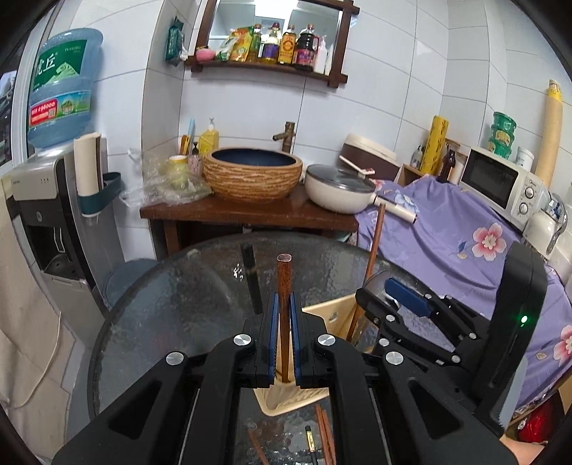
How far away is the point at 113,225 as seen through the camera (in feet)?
2.231

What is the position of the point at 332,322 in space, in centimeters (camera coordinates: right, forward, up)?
(5.6, 24.7, -9.8)

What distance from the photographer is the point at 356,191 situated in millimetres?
723

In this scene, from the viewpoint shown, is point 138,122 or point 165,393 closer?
point 165,393

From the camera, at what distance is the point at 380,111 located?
968mm

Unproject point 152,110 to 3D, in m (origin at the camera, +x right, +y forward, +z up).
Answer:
(-0.474, 0.574, 0.464)

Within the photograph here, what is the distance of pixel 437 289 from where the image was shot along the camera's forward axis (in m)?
0.648

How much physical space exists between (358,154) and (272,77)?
0.549 metres

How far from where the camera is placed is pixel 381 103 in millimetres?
942

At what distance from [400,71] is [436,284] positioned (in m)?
1.127

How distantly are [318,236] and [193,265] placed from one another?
1.203ft

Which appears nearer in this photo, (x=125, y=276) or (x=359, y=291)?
(x=359, y=291)

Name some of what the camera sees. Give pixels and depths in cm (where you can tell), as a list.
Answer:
- beige utensil holder [286, 397]: 17.6 cm
- dark wooden chopstick [284, 287]: 12.1 cm
- glass table [186, 308]

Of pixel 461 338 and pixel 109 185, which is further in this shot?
pixel 109 185

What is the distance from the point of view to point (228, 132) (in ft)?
3.120

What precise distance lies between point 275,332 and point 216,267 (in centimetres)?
41.0

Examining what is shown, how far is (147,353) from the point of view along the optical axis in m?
0.262

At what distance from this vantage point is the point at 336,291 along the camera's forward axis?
46.3cm
